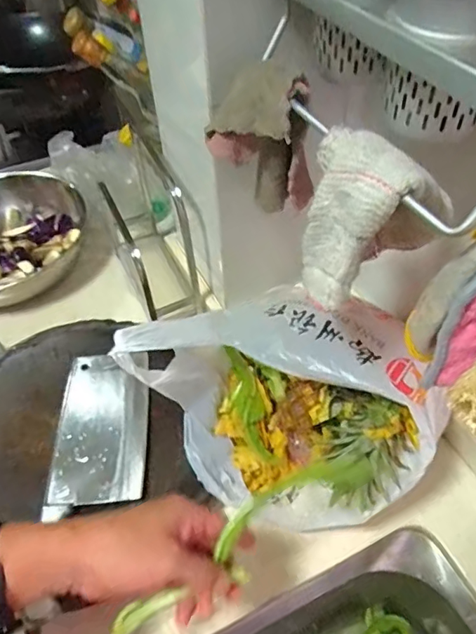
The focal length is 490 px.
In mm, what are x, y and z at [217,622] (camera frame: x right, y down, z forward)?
(-20, 311, 498)

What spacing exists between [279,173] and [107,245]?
1.696 feet

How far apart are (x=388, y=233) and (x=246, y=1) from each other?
229 mm

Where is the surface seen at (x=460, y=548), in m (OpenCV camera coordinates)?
(0.249, 0.260, 0.548)

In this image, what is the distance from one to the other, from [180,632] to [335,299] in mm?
375

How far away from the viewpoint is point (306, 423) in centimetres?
55.0

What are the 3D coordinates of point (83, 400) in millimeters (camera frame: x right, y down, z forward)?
(-199, 108, 630)

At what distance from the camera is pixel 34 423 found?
0.621m

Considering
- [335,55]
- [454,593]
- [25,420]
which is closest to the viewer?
[335,55]

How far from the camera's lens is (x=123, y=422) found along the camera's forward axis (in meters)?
0.601

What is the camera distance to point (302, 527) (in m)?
0.537

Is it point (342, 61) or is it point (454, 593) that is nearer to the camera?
point (342, 61)

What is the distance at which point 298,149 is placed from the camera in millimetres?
448

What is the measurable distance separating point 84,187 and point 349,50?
58.3cm

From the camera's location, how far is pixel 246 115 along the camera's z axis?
42.5 cm

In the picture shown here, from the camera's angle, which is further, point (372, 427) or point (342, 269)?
point (372, 427)

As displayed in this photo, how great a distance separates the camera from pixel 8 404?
0.637 metres

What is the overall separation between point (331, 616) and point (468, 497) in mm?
242

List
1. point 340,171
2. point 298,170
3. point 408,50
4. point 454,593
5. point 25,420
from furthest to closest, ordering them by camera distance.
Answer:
point 25,420
point 454,593
point 298,170
point 340,171
point 408,50

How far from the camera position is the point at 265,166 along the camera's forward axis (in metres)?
0.472

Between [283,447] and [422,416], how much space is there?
171 mm

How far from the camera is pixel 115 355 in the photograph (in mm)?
458

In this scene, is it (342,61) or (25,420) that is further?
(25,420)
